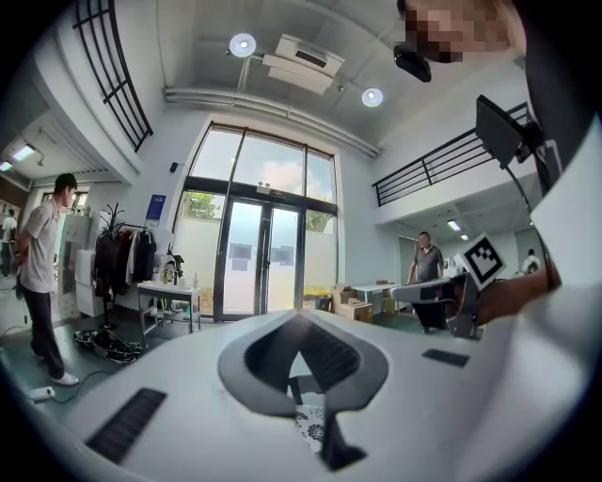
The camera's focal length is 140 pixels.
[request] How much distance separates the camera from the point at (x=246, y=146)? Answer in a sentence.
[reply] The distance from the camera to the point at (x=246, y=146) is 2.96m.
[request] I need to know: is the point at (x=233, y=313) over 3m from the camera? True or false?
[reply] False.
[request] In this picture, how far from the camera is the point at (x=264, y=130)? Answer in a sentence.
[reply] The depth of the point at (x=264, y=130) is 3.11m.
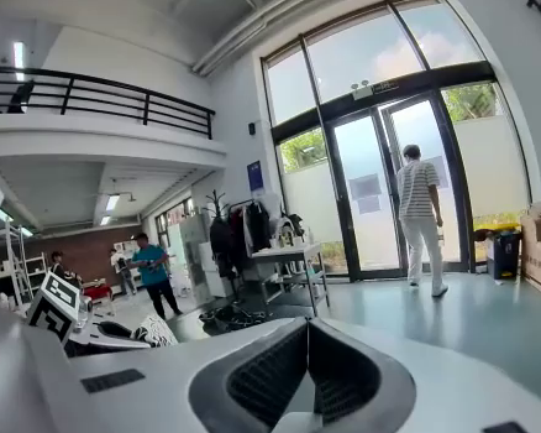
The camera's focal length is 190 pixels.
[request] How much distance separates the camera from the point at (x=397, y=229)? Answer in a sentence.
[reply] The distance from the camera to the point at (x=397, y=229) is 2.06m.
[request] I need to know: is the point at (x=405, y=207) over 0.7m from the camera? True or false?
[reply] True.
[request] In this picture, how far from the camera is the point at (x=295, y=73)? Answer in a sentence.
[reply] The depth of the point at (x=295, y=73) is 2.92m.
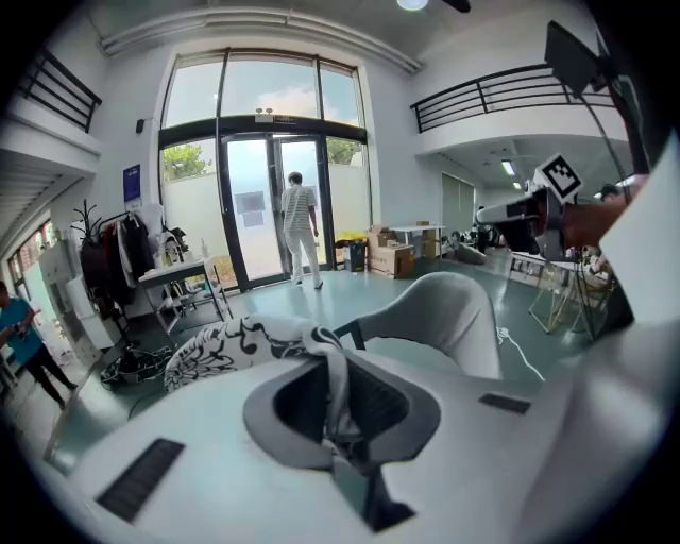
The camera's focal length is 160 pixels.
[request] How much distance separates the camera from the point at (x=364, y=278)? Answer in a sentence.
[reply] The distance from the camera to the point at (x=364, y=278) is 2.55m.
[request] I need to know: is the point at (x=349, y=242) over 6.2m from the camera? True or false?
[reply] False.
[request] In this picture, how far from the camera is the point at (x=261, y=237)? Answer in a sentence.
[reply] The depth of the point at (x=261, y=237) is 2.31m.
